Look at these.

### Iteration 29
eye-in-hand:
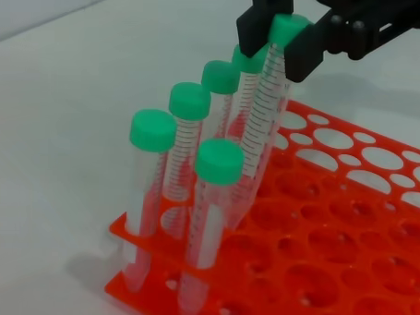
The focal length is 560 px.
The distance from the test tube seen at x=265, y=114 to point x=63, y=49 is 30.0 centimeters.
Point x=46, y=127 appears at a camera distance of 43.4 centimeters.
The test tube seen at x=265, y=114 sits 31.1 centimeters from the camera.
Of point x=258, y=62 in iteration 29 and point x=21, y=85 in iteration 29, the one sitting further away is point x=21, y=85 in iteration 29.

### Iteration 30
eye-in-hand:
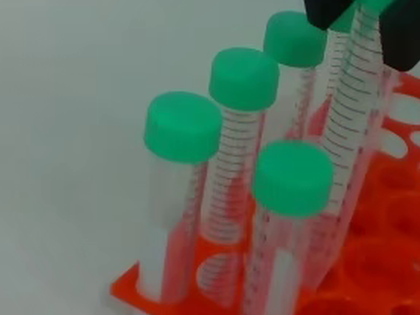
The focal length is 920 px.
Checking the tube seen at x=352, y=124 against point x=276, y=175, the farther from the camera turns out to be the tube seen at x=352, y=124.
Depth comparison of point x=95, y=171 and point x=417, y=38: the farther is point x=95, y=171.
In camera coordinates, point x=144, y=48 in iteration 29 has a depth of 57.9 centimeters.

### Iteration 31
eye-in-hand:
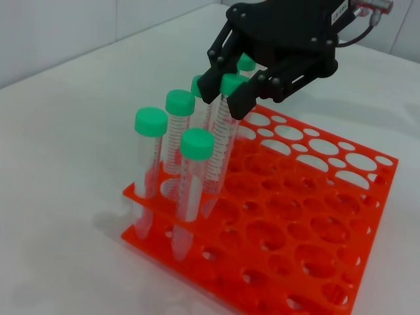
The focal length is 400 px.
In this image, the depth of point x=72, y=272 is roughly 28.2 centimeters.

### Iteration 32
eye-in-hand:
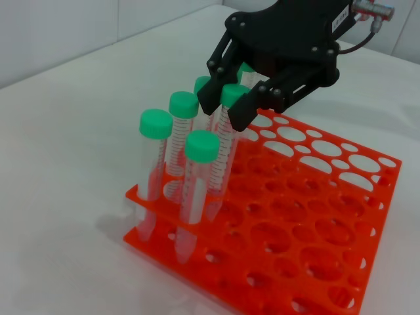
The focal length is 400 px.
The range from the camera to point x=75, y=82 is 50.0 centimeters.
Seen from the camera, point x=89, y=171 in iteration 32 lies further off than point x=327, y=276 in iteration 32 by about 10.3 centimeters.
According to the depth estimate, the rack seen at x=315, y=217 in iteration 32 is 29.8 centimeters from the camera.
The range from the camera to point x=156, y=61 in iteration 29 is 56.0 centimeters.
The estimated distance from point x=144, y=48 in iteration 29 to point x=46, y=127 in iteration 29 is 18.0 centimeters.
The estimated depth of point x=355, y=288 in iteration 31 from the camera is 24.5 centimeters.
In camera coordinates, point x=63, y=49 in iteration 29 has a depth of 54.5 centimeters.
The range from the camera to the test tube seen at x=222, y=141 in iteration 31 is 29.3 centimeters.
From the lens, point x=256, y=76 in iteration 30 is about 27.5 centimeters away.
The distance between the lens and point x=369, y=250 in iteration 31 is 27.6 centimeters.
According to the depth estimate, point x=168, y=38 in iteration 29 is 61.2 centimeters from the camera.
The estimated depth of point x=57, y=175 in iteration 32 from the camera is 35.8 centimeters.
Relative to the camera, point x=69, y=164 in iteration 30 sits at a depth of 42.0 centimeters.
